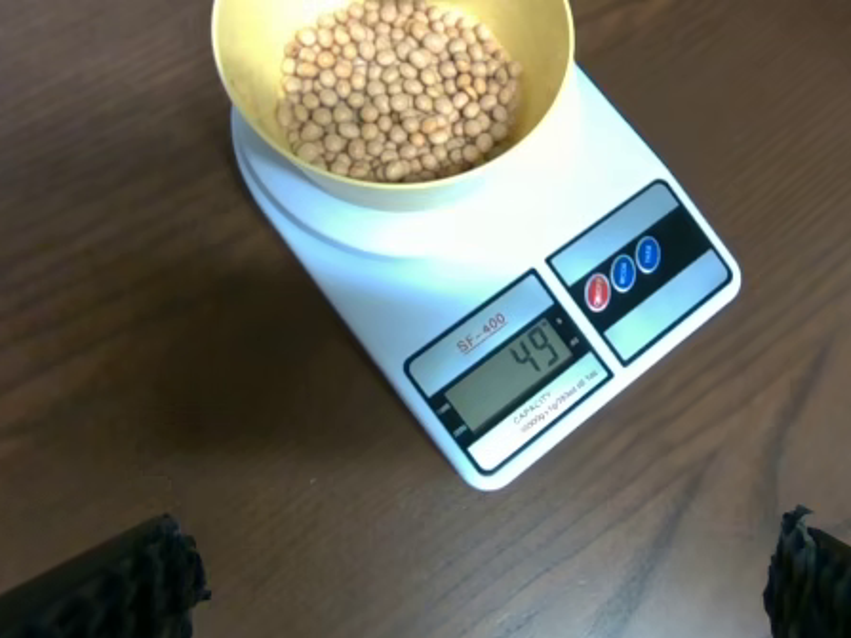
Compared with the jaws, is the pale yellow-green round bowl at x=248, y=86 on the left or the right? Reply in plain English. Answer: To center on the pale yellow-green round bowl at x=248, y=86, the arm must translate left.
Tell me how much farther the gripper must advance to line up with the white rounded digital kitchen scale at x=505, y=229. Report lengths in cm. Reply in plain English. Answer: The forward offset of the white rounded digital kitchen scale at x=505, y=229 from the gripper's fingertips along the tool axis is 17.5 cm.
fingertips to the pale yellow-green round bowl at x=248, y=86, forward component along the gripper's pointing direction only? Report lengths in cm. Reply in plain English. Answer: Looking down the gripper's axis, the fingertips are behind the pale yellow-green round bowl at x=248, y=86 by 14.8 cm.
